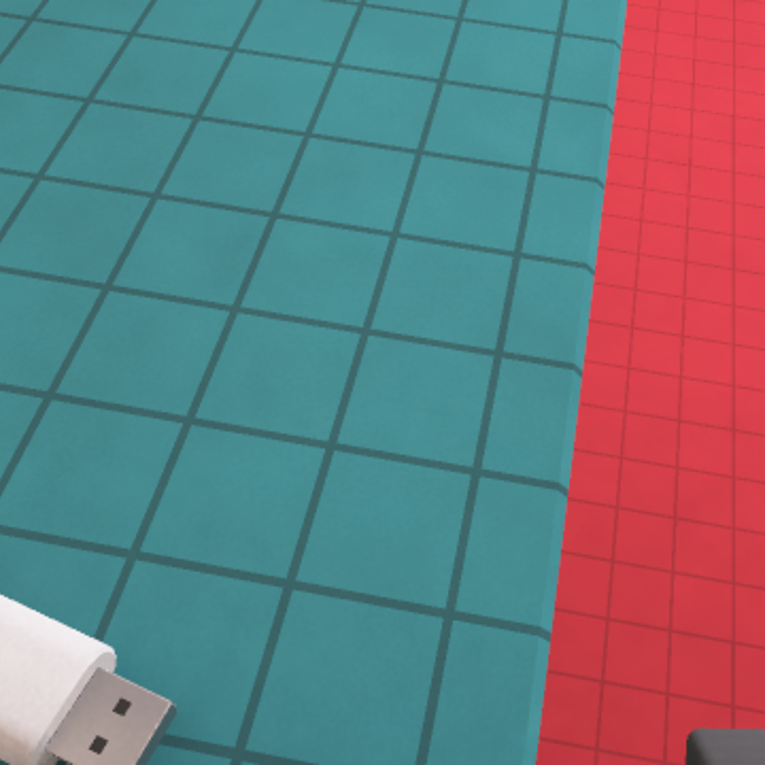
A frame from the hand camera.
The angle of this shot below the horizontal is 56°.
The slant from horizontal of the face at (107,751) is 0°.
